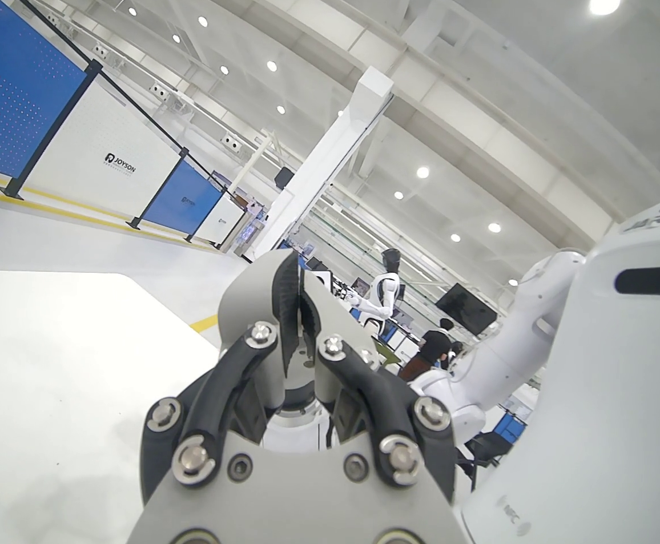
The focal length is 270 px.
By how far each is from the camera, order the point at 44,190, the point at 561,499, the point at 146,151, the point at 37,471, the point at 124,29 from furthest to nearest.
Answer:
the point at 124,29, the point at 146,151, the point at 44,190, the point at 37,471, the point at 561,499

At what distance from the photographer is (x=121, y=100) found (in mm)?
2033

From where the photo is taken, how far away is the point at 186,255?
3.662 metres

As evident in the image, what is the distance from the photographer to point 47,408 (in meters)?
0.266

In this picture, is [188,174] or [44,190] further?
[188,174]

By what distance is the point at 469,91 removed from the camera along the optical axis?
339.5 centimetres

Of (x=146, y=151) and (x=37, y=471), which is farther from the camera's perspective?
(x=146, y=151)

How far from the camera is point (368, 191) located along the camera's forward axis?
605.5cm

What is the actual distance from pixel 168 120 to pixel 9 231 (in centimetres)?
538.7

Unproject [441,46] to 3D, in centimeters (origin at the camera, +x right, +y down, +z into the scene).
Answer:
(130.1, -261.3, 315.1)

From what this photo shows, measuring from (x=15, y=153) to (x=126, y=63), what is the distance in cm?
546.4

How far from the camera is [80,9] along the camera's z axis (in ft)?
15.799

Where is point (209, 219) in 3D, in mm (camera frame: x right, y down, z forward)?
(-2074, -905, 4542)

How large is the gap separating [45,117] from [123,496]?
254.6cm

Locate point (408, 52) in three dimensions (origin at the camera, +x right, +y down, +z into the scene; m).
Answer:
(1.001, -2.784, 3.447)

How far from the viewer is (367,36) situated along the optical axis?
345.4 centimetres

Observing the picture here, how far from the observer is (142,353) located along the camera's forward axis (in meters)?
0.465

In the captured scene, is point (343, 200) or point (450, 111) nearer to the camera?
point (450, 111)

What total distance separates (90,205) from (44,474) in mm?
3107

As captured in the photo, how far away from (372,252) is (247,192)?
309.7 centimetres

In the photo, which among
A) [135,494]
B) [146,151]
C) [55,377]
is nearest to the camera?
[135,494]

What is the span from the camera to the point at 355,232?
5963mm

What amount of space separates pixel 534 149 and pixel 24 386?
15.564ft
